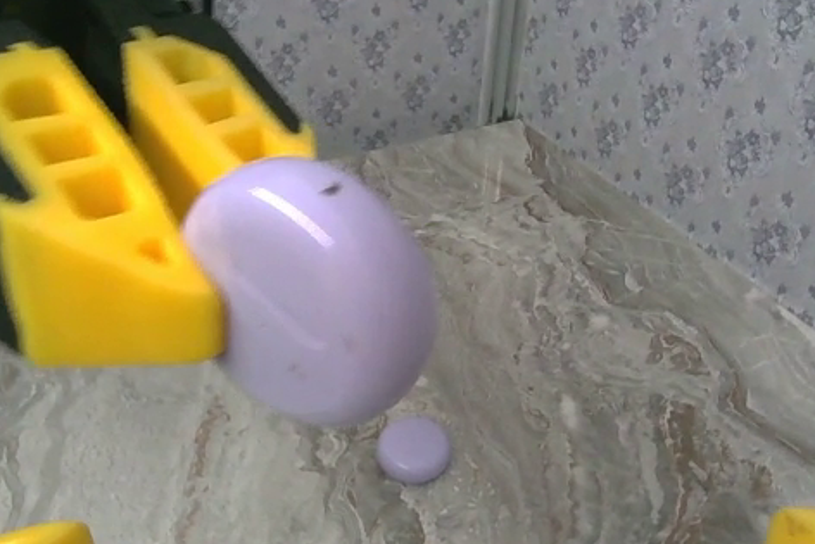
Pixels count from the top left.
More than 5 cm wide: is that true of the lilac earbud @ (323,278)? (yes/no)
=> no
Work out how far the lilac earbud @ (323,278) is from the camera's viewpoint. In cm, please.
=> approximately 10.2 cm
